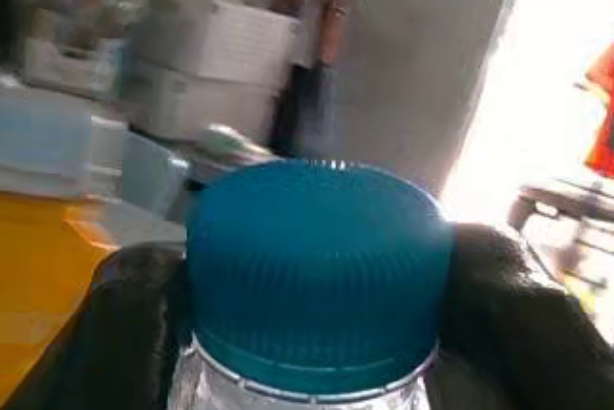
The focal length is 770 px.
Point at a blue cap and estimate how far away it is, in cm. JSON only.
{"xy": [317, 260], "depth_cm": 7.9}
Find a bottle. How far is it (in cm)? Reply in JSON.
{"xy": [317, 397], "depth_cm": 8.3}
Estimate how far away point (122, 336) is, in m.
0.07
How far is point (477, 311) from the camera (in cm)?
7.6
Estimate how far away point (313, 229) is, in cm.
8.4
